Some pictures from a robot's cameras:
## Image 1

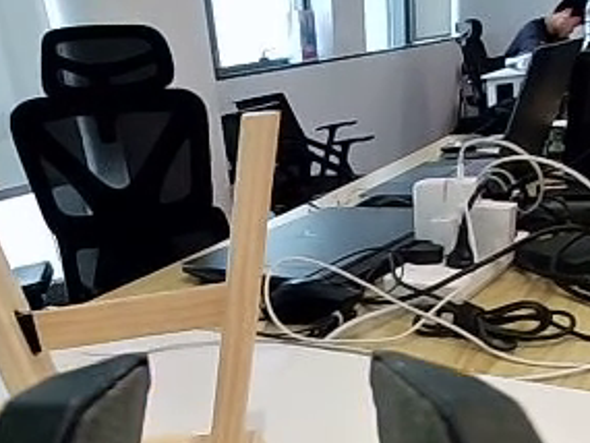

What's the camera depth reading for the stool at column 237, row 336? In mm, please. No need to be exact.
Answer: Judging by eye, the stool at column 237, row 336 is 340 mm from the camera.
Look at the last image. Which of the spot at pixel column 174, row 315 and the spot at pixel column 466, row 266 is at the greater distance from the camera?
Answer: Seen from the camera, of the spot at pixel column 174, row 315 and the spot at pixel column 466, row 266 the further one is the spot at pixel column 466, row 266.
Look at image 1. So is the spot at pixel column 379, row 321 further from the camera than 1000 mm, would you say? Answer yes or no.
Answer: No
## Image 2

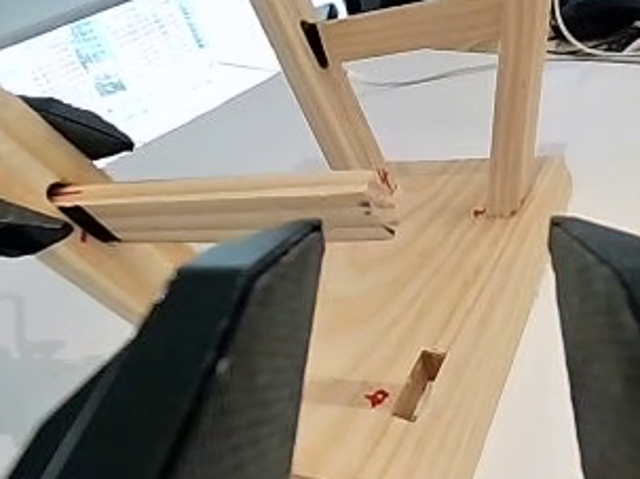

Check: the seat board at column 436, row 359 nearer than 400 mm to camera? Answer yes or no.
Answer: Yes
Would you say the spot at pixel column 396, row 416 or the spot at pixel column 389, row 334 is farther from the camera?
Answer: As for the spot at pixel column 396, row 416 and the spot at pixel column 389, row 334, the farther away is the spot at pixel column 389, row 334.
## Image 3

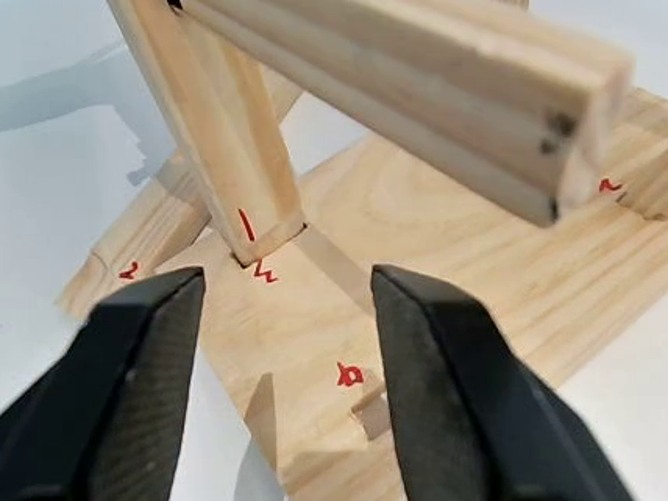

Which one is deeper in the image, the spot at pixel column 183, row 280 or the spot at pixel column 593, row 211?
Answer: Comparing how far the spot at pixel column 593, row 211 and the spot at pixel column 183, row 280 are from the camera, the farther is the spot at pixel column 593, row 211.
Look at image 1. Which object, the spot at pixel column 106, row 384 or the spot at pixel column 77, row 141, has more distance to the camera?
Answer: Comparing the spot at pixel column 106, row 384 with the spot at pixel column 77, row 141, the object at greater depth is the spot at pixel column 77, row 141.
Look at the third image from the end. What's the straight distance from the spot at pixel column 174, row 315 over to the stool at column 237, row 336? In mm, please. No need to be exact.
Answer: The estimated distance from the stool at column 237, row 336 to the spot at pixel column 174, row 315 is 38 mm.
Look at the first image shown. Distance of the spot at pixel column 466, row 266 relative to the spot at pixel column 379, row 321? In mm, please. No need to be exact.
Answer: A string stretched from the spot at pixel column 379, row 321 to the spot at pixel column 466, row 266 would measure 130 mm.
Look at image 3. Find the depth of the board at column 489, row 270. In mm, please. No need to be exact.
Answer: The estimated depth of the board at column 489, row 270 from the camera is 204 mm.
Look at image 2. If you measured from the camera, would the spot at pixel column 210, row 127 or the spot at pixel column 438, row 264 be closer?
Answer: Of the spot at pixel column 210, row 127 and the spot at pixel column 438, row 264, the shallower in depth is the spot at pixel column 438, row 264.
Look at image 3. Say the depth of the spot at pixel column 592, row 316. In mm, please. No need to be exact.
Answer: In camera coordinates, the spot at pixel column 592, row 316 has a depth of 192 mm.
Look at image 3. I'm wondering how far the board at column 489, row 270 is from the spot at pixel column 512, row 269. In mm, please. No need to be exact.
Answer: The actual distance between the spot at pixel column 512, row 269 and the board at column 489, row 270 is close to 9 mm.
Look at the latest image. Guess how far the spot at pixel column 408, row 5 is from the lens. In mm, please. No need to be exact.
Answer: Looking through the camera, the spot at pixel column 408, row 5 is about 69 mm away.
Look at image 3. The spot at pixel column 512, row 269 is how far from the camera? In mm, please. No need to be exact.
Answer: Seen from the camera, the spot at pixel column 512, row 269 lies at a depth of 204 mm.
